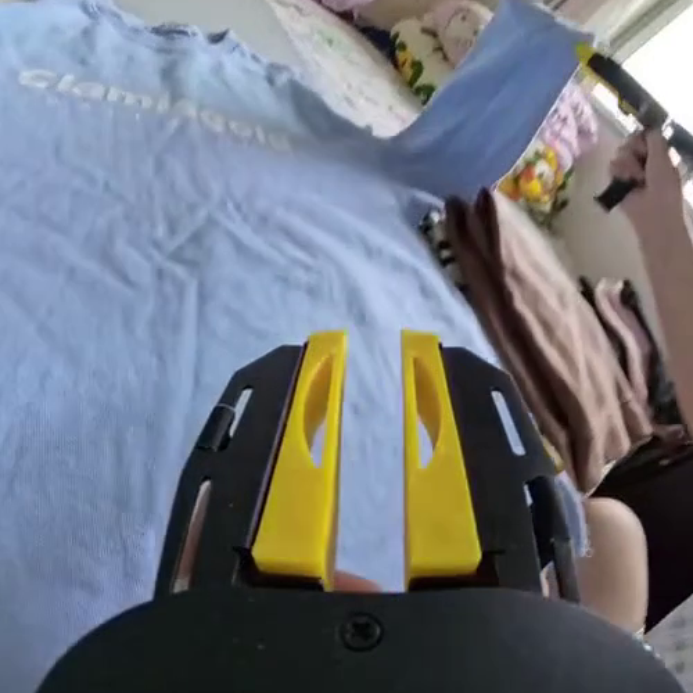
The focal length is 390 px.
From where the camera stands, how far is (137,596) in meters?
0.13

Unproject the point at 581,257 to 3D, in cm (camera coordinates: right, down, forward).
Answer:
(109.6, -40.9, 157.2)

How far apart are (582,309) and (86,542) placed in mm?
706

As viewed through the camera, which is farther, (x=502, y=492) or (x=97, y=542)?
(x=97, y=542)

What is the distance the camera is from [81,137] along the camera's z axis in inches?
8.86

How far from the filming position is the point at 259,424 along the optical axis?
3.52 inches

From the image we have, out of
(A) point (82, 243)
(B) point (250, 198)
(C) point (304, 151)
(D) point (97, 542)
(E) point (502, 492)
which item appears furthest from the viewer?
(C) point (304, 151)

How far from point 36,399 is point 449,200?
20.18 inches

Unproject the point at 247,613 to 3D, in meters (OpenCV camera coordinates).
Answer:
(-0.015, 0.040, 0.050)

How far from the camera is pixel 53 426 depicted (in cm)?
14.2

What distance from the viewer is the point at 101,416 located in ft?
0.52

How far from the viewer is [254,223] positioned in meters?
0.29

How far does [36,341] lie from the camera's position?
0.15 metres

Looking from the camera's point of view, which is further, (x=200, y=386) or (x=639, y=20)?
(x=639, y=20)

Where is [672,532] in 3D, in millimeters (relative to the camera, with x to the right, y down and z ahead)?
(831, 501, 716)

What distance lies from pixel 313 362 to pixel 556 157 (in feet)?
5.19

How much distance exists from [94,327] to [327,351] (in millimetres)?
139

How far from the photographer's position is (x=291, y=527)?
68 millimetres

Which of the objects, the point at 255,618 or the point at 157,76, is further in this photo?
the point at 157,76

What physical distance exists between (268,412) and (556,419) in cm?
44.0

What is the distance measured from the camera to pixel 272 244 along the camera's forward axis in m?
0.29

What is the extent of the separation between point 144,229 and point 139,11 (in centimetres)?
47.2

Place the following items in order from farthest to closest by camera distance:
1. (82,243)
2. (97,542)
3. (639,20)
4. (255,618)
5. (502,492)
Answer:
(639,20) > (82,243) > (97,542) > (502,492) > (255,618)
